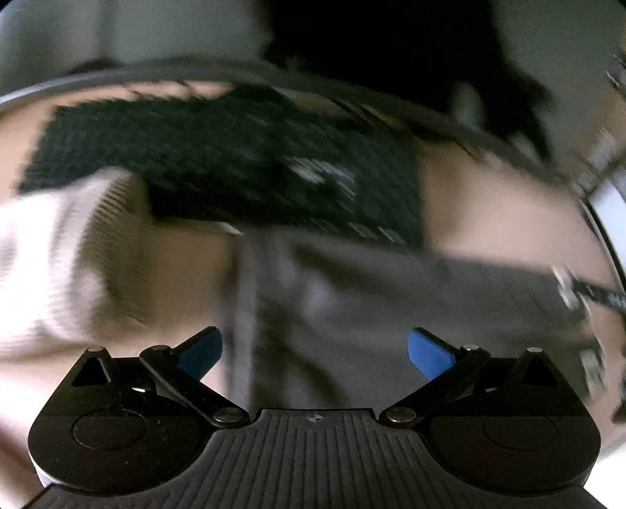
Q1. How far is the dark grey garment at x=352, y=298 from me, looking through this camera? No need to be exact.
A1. Approximately 0.22 m

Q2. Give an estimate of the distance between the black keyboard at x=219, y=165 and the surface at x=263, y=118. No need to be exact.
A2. Approximately 0.06 m

